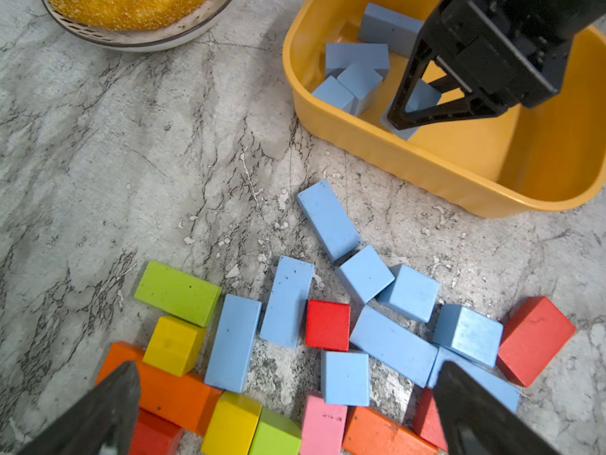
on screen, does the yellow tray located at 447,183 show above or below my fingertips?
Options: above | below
above
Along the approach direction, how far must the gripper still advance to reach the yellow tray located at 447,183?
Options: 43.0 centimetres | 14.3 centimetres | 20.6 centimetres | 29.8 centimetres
14.3 centimetres
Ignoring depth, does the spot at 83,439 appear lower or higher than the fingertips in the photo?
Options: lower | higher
lower
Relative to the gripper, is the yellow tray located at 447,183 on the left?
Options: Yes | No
No
